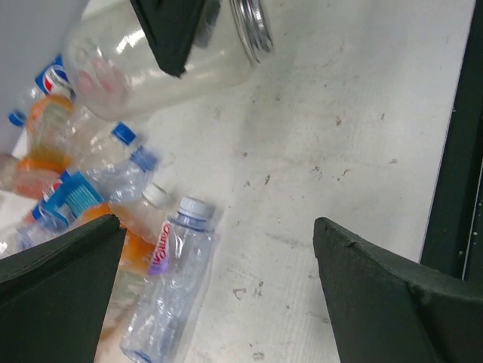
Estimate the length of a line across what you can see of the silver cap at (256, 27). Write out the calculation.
Real size ≈ 1.7 cm
Opposite edges: (238, 33), (267, 25)
Size in pixels = sqrt((267 - 238)^2 + (33 - 25)^2) = 30 px
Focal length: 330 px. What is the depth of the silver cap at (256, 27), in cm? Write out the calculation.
Depth = focal length * real size / size in pixels = 330 * 1.7 / 30 = 18.7 cm
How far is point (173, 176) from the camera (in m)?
0.423
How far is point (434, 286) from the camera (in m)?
0.071
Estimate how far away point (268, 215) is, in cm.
34.4
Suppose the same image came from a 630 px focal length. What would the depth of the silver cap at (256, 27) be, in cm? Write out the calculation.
Depth = focal length * real size / size in pixels = 630 * 1.7 / 30 = 35.7 cm
